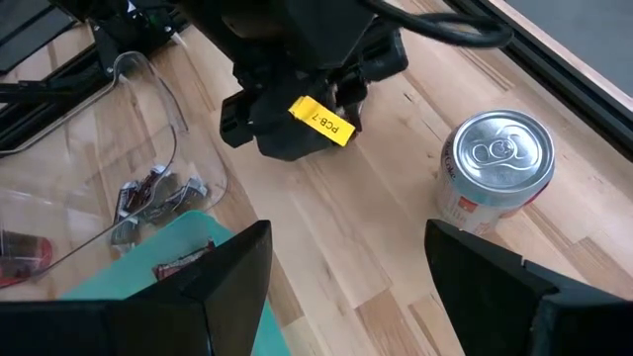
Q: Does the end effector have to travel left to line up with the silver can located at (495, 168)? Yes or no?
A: no
